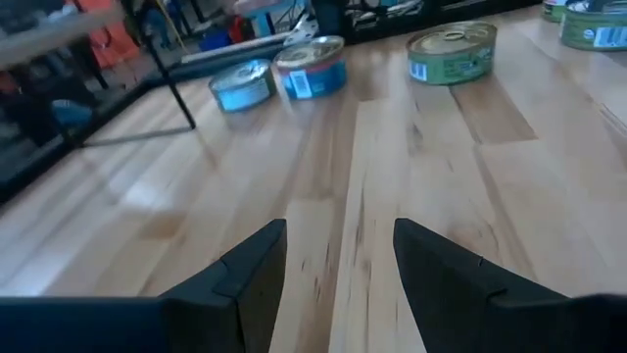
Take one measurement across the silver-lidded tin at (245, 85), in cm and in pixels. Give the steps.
True size ~ 7.5 cm
Opposite edges: (215, 95), (272, 77)
Apparent size = sqrt((272 - 215)**2 + (95 - 77)**2) = 60 px
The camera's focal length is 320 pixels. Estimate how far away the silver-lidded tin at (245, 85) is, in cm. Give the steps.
Distance = focal length * true size / apparent size = 320 * 7.5 / 60 = 40.0 cm
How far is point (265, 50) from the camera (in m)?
0.527
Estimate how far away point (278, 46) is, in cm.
52.0
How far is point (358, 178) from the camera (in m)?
0.236
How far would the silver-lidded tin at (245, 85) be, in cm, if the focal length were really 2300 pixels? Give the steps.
Distance = focal length * true size / apparent size = 2300 * 7.5 / 60 = 287.5 cm
